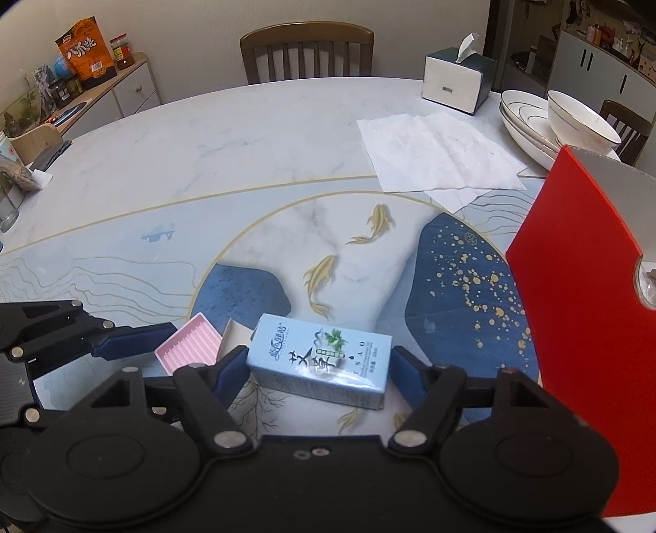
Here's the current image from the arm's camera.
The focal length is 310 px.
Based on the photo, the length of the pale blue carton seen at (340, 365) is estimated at 6 cm.
